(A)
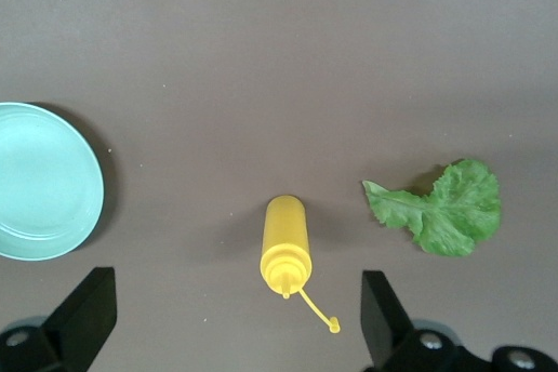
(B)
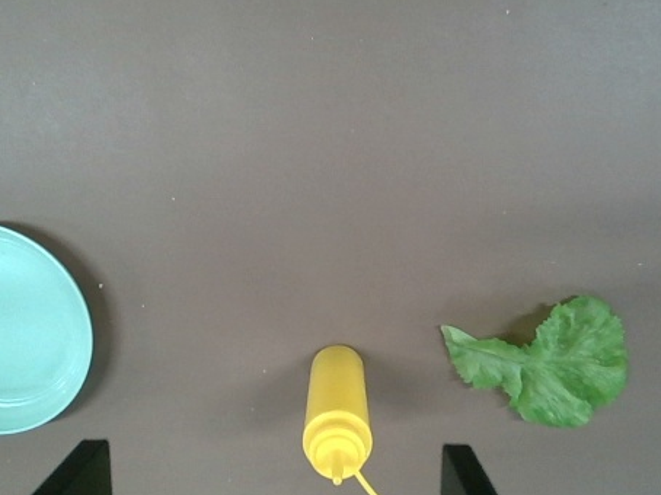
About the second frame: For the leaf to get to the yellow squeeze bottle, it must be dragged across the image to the left.
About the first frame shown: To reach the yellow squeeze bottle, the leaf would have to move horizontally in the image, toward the left.
